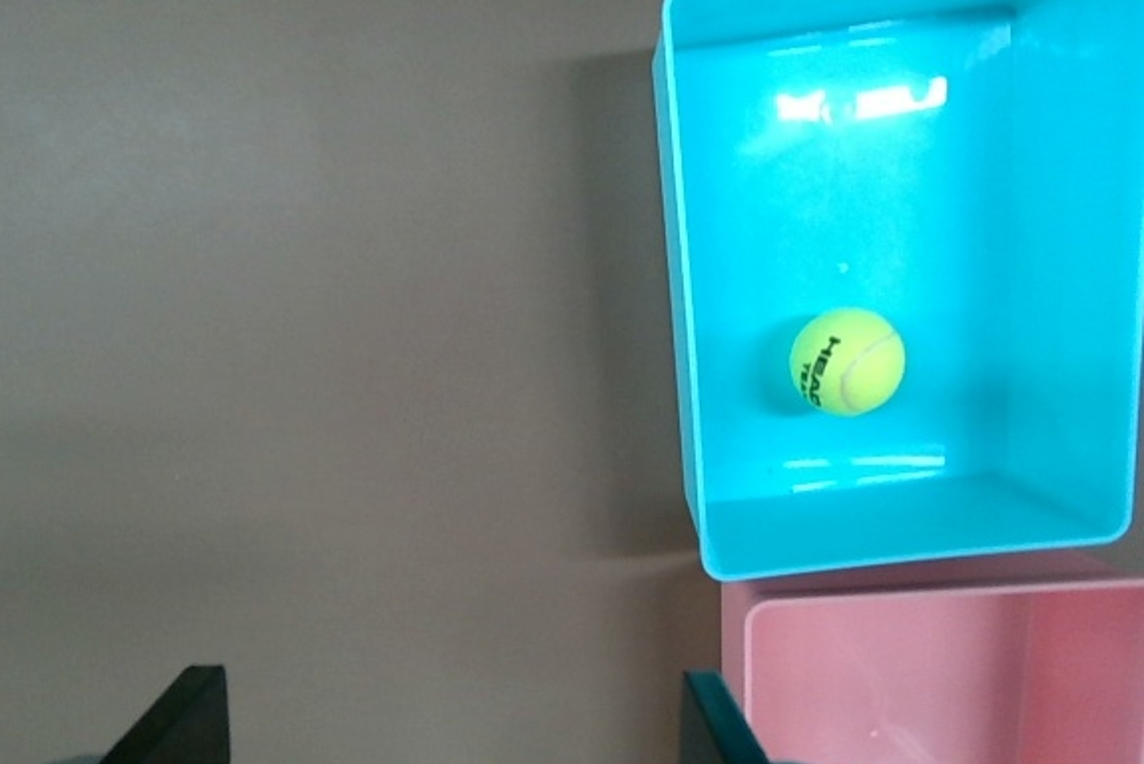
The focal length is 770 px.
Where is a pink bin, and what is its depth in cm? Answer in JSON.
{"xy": [969, 683], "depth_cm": 55.8}
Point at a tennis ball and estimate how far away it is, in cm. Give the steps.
Location: (850, 354)
Endpoints: (798, 336), (897, 386)
Span in the image = √((897 - 798)² + (386 - 336)²) = 111 px
Actual span ≈ 6.4 cm
Depth = focal length · actual span / span in the image = 770 · 6.4 / 111 = 44.4 cm
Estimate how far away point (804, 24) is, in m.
0.454
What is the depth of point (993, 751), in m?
0.570
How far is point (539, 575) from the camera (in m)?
0.547
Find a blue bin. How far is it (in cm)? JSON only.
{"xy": [901, 130], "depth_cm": 47.9}
